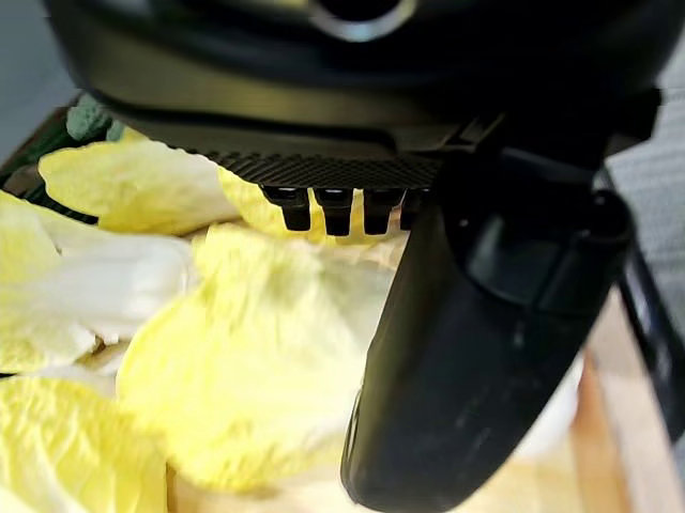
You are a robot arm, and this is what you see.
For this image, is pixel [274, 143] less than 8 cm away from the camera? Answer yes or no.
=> yes
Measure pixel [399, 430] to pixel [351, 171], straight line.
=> 6.3 cm
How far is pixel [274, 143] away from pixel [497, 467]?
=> 8.6 cm
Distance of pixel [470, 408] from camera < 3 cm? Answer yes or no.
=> no
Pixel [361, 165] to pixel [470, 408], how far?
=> 5.7 cm
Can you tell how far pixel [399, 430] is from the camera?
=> 7.5 cm
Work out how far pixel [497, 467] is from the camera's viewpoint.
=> 7.5 cm
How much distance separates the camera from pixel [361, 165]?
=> 7.4 cm
